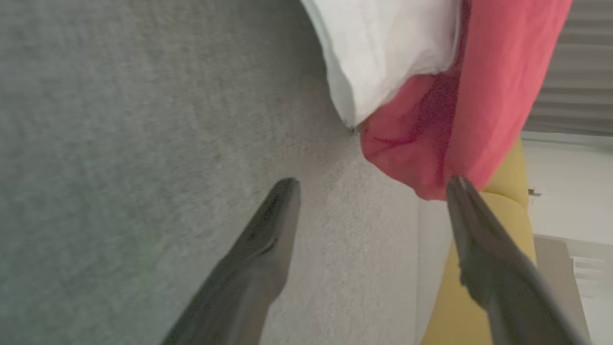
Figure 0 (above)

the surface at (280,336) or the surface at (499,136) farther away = The surface at (280,336)
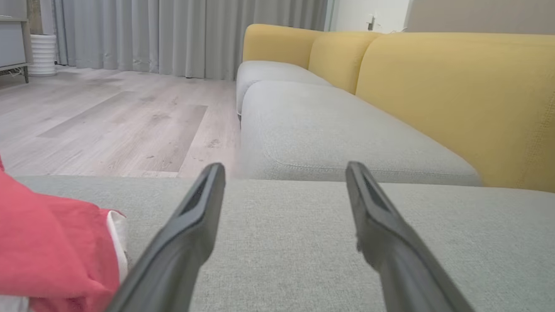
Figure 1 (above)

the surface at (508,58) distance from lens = 74.8 cm
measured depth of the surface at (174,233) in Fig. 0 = 11.2 cm
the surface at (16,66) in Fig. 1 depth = 225.2 cm
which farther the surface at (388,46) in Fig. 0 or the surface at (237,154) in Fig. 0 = The surface at (237,154) in Fig. 0
